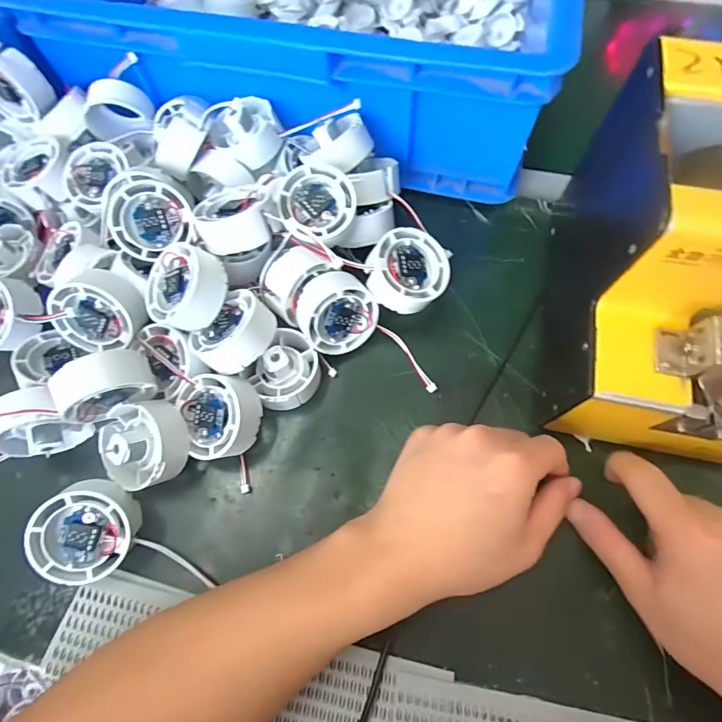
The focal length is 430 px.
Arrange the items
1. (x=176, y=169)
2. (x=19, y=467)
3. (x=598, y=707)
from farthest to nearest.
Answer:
(x=176, y=169)
(x=19, y=467)
(x=598, y=707)

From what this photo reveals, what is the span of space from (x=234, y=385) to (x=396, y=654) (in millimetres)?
183

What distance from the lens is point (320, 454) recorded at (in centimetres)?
29.1

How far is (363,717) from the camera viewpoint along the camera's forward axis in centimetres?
23.1

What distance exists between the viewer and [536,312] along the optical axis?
13.03 inches

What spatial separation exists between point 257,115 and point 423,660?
0.395 meters

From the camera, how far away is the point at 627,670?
239 mm

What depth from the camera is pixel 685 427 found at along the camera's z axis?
0.230 metres

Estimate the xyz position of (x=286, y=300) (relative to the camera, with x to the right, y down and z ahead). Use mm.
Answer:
(-50, -41, 291)

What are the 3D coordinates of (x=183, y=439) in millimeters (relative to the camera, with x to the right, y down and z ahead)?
(-113, 50, 273)

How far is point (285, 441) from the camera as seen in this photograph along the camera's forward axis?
29.8cm

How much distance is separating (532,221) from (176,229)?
28.4 cm

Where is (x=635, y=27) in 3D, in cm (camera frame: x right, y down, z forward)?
(34.3, -41.6, 53.7)

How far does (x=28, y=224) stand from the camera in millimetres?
364

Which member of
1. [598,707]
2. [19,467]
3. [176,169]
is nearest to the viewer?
[598,707]

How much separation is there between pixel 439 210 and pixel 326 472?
0.239 m

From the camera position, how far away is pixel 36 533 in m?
0.241

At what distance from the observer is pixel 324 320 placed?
11.54 inches

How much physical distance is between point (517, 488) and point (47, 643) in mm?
282

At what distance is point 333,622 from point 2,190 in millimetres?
396

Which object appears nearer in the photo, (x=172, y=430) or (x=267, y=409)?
(x=172, y=430)

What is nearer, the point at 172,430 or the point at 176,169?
the point at 172,430

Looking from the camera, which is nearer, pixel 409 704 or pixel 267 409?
pixel 409 704
